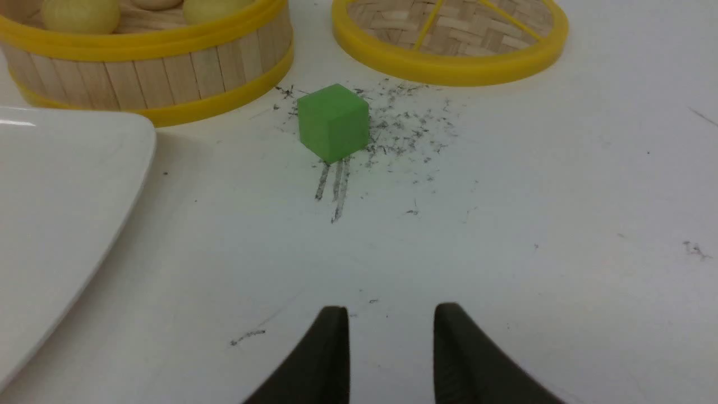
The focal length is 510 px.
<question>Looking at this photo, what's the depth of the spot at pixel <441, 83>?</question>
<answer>Approximately 418 mm.</answer>
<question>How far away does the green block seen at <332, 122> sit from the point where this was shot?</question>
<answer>The camera is 320 mm from the green block seen at <332, 122>.</answer>
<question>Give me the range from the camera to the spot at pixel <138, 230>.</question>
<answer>Somewhere near 291 mm.</answer>
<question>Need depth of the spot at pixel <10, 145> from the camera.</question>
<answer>It's about 335 mm away.</answer>
